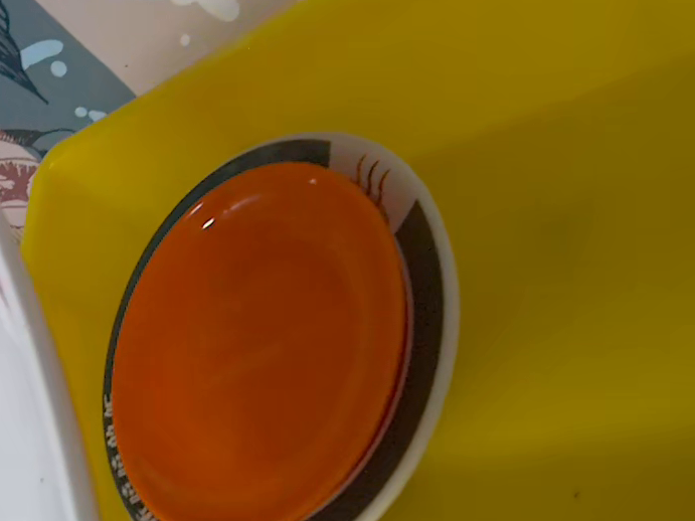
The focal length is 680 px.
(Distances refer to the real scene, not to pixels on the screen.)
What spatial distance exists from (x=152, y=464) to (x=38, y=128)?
0.245 metres

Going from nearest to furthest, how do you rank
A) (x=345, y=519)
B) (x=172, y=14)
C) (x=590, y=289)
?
1. (x=345, y=519)
2. (x=590, y=289)
3. (x=172, y=14)

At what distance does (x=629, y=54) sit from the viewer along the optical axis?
0.300 meters

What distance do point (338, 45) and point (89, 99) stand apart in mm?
197

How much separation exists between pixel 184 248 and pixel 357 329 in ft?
0.328

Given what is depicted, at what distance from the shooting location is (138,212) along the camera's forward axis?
35.5 cm

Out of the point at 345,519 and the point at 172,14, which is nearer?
the point at 345,519

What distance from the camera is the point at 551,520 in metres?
0.253

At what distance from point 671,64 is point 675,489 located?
0.469 ft

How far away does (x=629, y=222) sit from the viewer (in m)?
0.288

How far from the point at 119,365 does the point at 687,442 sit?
0.698ft

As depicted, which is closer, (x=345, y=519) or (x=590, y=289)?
(x=345, y=519)

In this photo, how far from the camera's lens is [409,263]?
0.831ft

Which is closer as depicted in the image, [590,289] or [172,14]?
[590,289]

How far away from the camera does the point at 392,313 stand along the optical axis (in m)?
0.247

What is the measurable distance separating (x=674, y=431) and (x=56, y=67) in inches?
13.43

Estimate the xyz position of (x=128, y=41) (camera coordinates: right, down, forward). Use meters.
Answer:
(-0.126, -0.120, 0.389)

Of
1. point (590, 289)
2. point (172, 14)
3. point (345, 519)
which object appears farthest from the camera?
point (172, 14)

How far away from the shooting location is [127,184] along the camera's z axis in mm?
340

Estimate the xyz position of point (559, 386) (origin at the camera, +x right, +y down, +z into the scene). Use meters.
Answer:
(0.069, 0.043, 0.271)

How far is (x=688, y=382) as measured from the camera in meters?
0.258

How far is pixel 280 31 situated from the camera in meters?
0.281

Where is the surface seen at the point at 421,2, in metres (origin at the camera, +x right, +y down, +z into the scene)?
(0.021, -0.085, 0.275)
